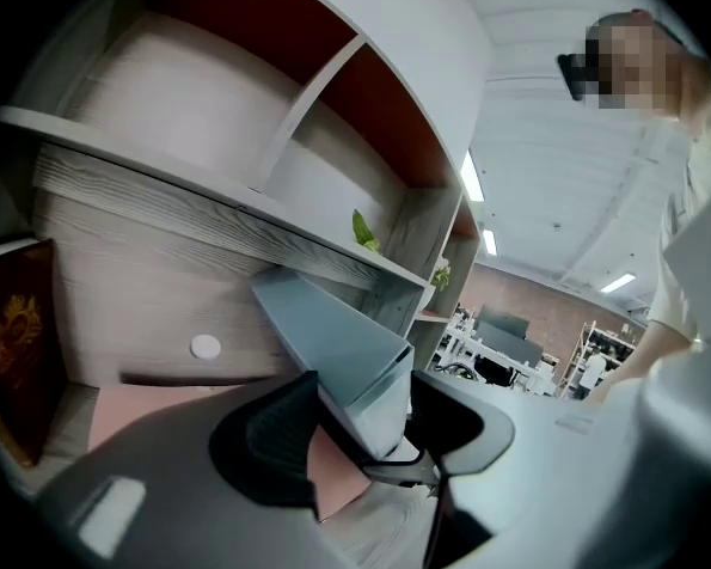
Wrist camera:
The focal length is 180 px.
Need depth of point (458, 157) from the camera. Use a full sentence.
=> Relative to the camera, point (458, 157) sits at a depth of 0.510 m.
If I'm looking through this camera, how far away is point (219, 301)? Use a full sentence.
=> The picture puts point (219, 301) at a depth of 0.234 m.
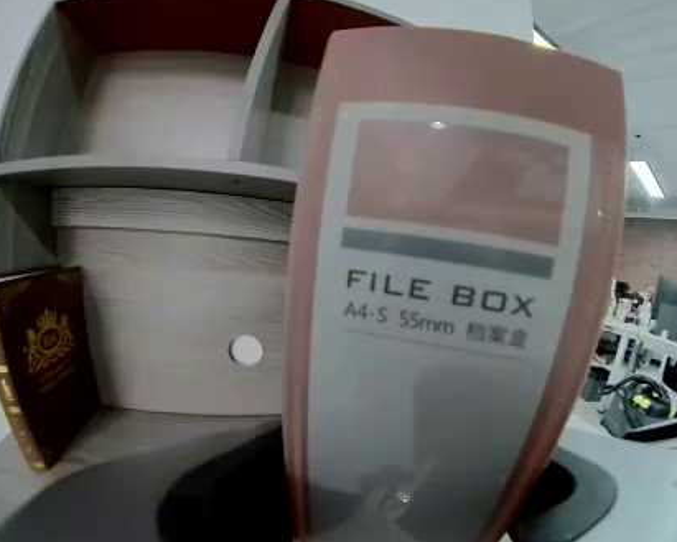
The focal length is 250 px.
Need depth of point (252, 328) from the camera. Use a full sentence.
=> Relative to the camera, point (252, 328) sits at a depth of 0.364 m.
If I'm looking through this camera, how far away is point (168, 305)? Use a full sentence.
=> The picture puts point (168, 305) at a depth of 0.333 m.
